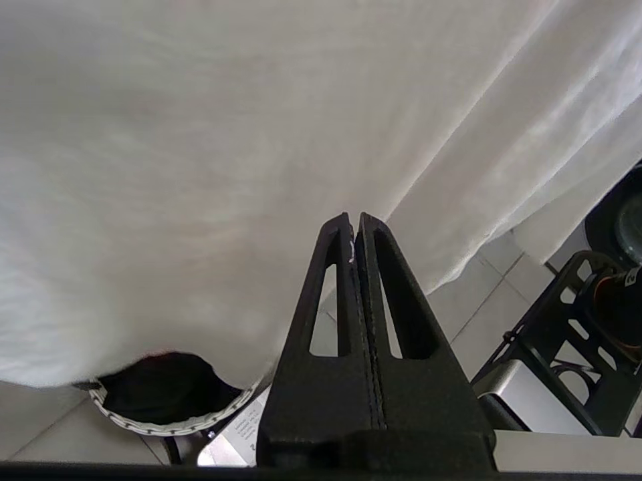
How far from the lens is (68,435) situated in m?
0.983

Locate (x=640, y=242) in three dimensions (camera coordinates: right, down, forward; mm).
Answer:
(925, 7, 1268)

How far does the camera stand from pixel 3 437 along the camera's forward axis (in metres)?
0.946

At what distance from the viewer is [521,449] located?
326 millimetres

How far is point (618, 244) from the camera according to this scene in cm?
125.3

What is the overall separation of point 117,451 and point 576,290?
1.006 metres

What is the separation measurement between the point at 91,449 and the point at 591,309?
41.13 inches

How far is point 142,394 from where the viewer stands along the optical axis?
0.795 m

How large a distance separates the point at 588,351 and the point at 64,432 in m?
1.064

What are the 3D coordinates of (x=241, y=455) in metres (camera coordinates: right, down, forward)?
(-0.156, 0.426, 0.853)

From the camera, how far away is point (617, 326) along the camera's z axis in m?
0.486

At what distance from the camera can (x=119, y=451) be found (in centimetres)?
99.9

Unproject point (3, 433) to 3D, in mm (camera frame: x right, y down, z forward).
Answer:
(-706, 430, 949)

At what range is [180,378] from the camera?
82.8 cm

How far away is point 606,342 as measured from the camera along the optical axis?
0.499 meters

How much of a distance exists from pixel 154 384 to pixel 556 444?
2.301 ft
